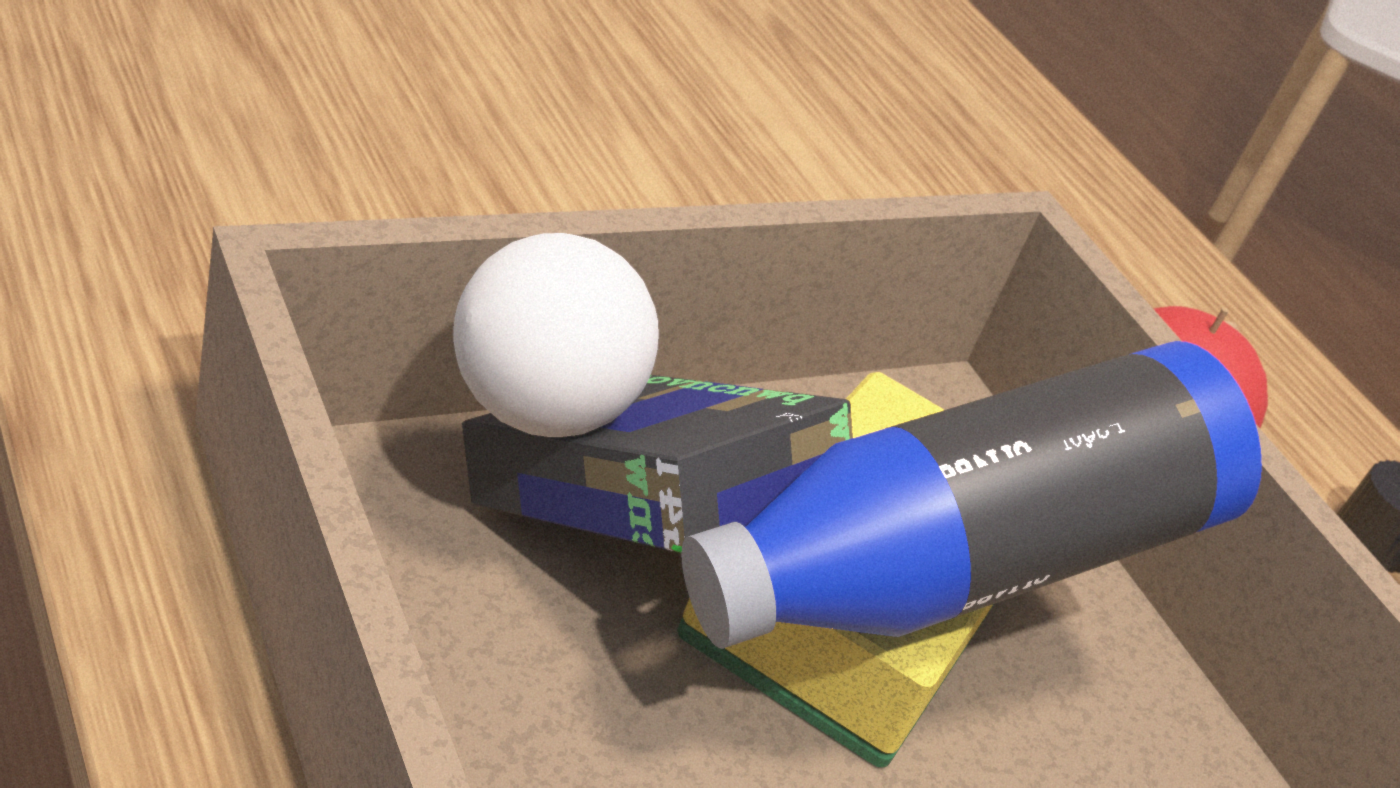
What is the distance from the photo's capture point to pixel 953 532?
41.4 centimetres

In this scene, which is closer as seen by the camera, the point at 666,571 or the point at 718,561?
the point at 718,561

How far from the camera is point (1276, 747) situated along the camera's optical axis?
1.675ft

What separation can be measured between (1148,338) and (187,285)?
1.055 ft

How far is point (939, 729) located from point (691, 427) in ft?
0.395

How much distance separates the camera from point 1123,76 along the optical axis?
263.8 centimetres

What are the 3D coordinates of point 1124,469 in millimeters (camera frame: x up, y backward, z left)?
(-20, -430, -112)

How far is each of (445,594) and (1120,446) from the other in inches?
7.68

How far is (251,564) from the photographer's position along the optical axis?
0.453 metres

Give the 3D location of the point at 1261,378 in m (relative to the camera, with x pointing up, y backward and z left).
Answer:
(0.006, -0.585, -0.201)

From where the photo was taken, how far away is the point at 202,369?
1.598 feet

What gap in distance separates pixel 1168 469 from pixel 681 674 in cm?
15.0

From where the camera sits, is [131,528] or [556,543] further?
[556,543]

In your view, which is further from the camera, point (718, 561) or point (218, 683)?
point (218, 683)

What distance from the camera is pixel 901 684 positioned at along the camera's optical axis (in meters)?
0.448

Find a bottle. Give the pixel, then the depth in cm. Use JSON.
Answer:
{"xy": [987, 501], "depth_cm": 41.7}

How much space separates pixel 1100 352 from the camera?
56.4cm

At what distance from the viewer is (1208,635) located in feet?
1.744
